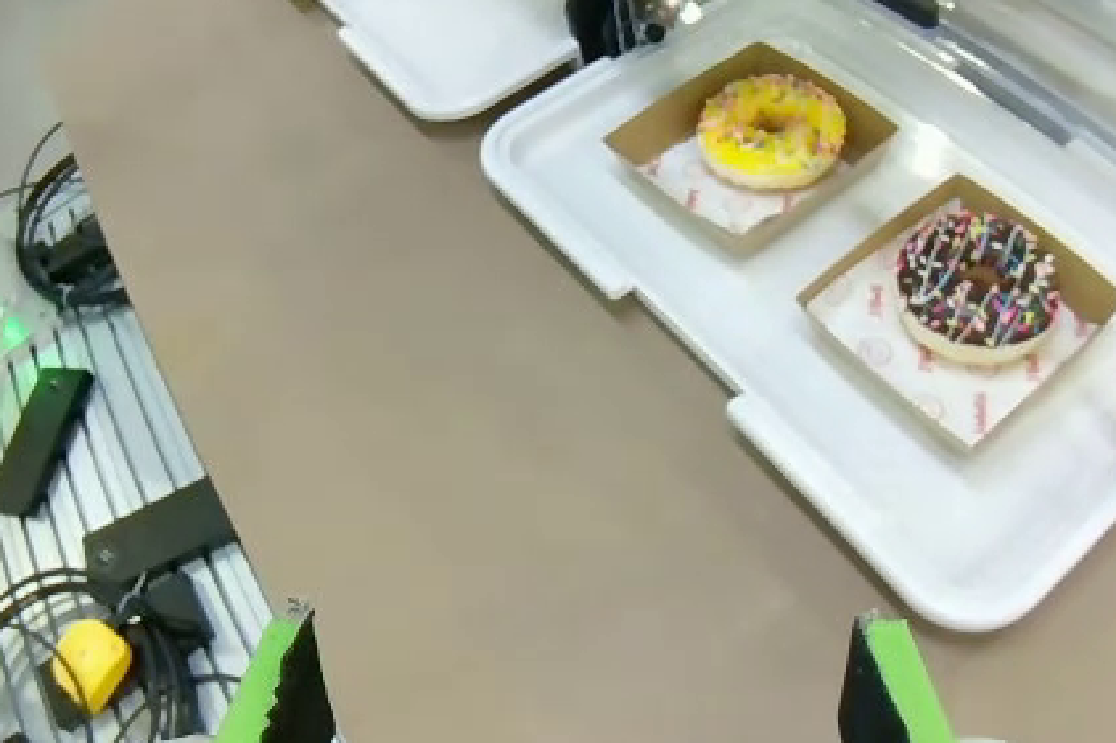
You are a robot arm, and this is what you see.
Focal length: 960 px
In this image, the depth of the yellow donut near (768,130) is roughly 23.1 inches.
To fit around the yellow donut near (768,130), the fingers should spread 3.6 inches.
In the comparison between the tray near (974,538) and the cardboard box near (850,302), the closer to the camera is the tray.
